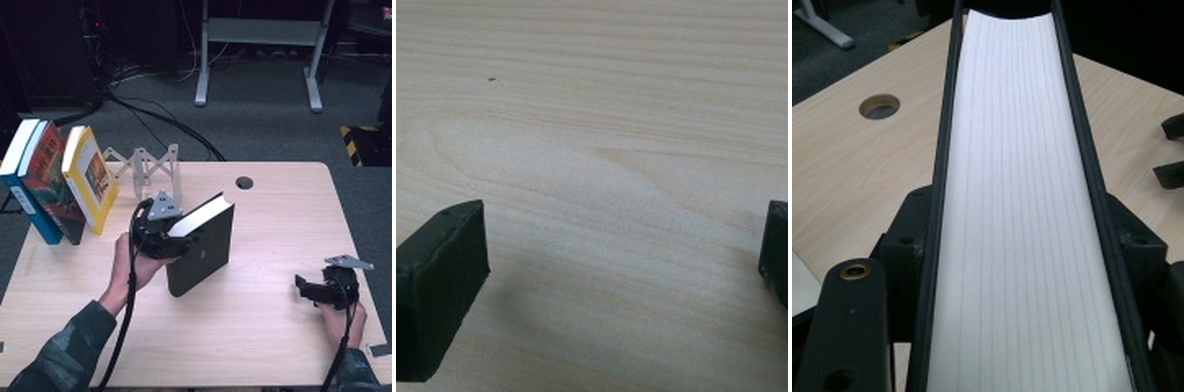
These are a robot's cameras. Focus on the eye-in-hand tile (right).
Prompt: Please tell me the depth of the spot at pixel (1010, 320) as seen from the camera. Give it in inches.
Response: Its depth is about 2.7 inches.

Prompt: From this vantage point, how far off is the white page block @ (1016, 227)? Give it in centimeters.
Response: The white page block @ (1016, 227) sits about 8.2 centimeters away.

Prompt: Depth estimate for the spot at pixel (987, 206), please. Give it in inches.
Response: Roughly 3.4 inches.

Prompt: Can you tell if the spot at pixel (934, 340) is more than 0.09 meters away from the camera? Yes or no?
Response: No.

